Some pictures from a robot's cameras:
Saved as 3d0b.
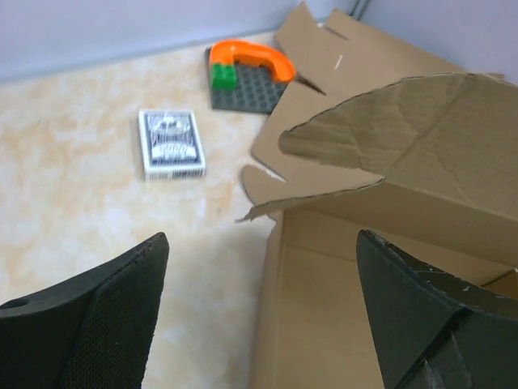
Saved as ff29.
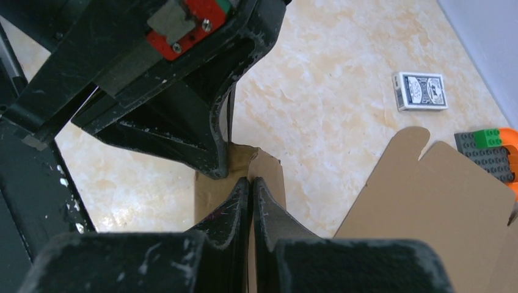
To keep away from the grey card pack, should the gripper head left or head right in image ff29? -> Left
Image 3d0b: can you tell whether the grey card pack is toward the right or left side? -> Left
